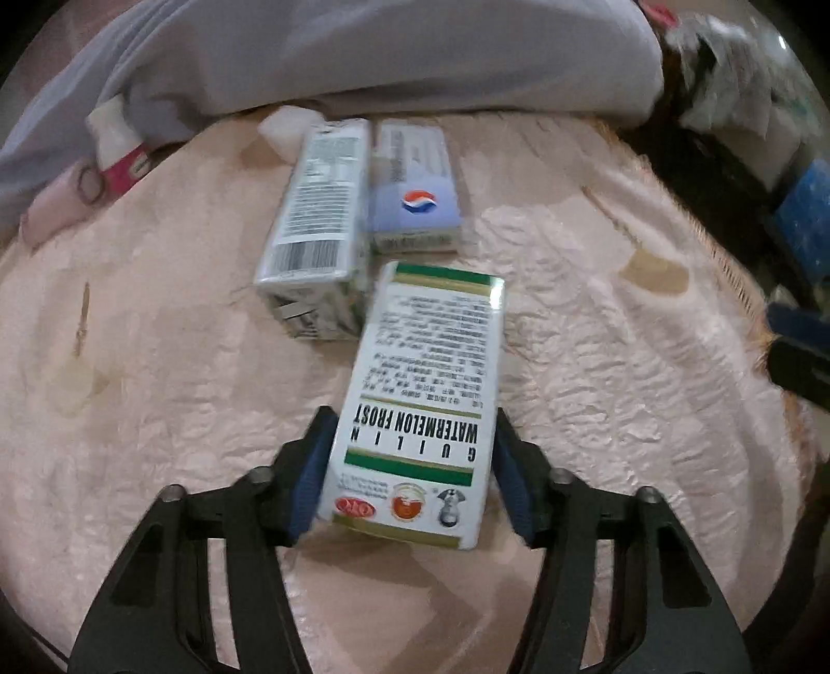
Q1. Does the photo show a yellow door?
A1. no

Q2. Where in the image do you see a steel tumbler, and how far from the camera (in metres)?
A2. No steel tumbler in view, so I can't say.

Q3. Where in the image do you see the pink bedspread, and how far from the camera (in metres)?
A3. (622,389), 0.13 metres

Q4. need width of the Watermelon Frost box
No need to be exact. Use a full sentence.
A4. For the Watermelon Frost box, the width is 0.05 metres.

